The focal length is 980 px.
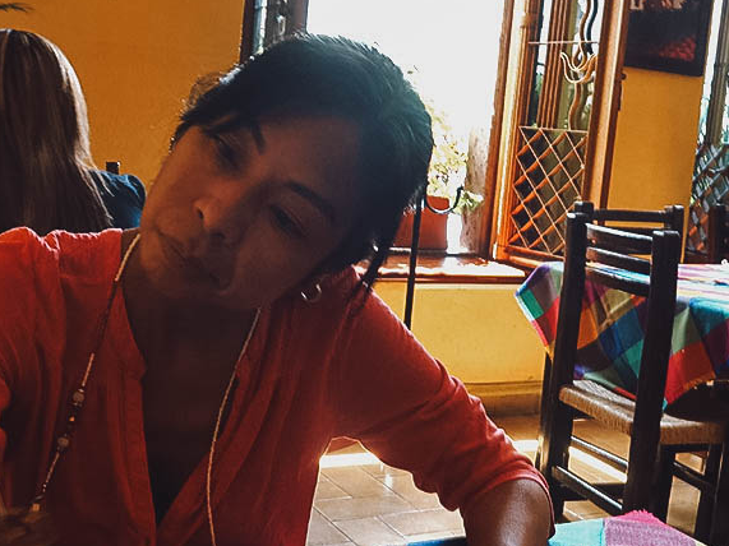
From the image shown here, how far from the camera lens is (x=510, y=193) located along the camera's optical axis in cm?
515

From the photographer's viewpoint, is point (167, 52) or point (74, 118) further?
point (167, 52)

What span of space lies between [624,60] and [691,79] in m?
0.61

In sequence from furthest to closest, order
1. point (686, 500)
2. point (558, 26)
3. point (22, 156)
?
1. point (558, 26)
2. point (686, 500)
3. point (22, 156)

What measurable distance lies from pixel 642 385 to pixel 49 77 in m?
1.76

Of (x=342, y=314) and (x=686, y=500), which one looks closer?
(x=342, y=314)

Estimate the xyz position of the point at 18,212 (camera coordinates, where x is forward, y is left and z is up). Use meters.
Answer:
(2.28, 0.81, 0.14)

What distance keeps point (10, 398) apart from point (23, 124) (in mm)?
1436

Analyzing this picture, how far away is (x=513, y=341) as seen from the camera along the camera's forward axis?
4.88 m

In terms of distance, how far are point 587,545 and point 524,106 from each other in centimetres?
414

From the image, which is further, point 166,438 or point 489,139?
point 489,139

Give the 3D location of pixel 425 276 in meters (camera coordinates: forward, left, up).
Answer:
(4.64, -0.29, -0.02)

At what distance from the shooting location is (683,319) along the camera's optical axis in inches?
112

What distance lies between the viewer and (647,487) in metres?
2.75

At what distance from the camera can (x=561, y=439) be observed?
3163mm

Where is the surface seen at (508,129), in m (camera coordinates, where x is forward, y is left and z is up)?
(5.11, -0.74, 0.74)

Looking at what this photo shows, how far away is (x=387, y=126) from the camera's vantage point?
1.03 metres

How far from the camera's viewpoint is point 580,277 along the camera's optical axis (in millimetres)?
3050

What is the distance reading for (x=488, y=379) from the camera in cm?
486

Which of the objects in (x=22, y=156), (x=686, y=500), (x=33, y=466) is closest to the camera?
(x=33, y=466)

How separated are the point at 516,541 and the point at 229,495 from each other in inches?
12.8

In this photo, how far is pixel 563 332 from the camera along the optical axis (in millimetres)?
3111

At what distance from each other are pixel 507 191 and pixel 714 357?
2484 millimetres
